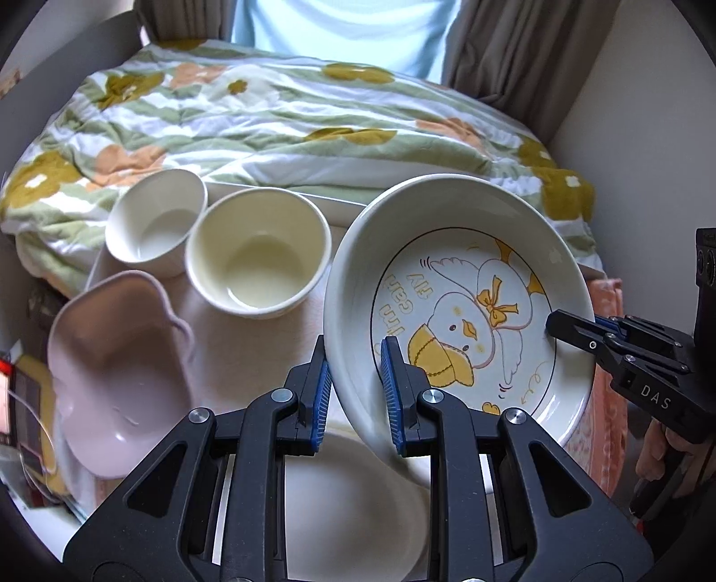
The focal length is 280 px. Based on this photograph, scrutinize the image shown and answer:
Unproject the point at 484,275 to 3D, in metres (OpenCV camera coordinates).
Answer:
(0.079, 0.001, 0.159)

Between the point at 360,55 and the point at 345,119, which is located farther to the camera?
the point at 360,55

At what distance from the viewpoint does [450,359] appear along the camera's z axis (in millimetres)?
137

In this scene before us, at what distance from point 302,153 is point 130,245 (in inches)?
15.15

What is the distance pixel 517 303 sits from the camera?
15.7cm

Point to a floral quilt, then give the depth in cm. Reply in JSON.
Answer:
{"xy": [286, 117], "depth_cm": 64.2}

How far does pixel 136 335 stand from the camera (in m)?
0.19

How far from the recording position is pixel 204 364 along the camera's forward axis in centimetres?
19.8

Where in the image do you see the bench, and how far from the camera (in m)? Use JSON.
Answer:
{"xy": [251, 344], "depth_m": 0.215}

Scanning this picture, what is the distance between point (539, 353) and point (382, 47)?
1.38 m

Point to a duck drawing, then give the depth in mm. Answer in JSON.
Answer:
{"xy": [456, 313], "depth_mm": 147}

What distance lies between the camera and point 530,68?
0.76 metres

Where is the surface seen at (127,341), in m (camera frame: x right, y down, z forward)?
(-0.214, 0.063, 0.183)

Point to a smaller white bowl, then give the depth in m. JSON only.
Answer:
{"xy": [154, 221], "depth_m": 0.239}

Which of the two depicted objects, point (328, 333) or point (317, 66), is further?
point (317, 66)

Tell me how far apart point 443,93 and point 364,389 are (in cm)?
107.5

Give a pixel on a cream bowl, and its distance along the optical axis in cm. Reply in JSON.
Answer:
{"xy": [257, 250], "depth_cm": 24.3}

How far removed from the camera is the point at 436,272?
0.15m

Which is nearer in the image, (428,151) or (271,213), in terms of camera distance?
(271,213)

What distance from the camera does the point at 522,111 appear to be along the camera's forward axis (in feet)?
3.17

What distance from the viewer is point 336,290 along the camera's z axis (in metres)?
0.11

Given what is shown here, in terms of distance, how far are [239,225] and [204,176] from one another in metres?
0.37

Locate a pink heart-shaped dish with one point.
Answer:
(117, 371)
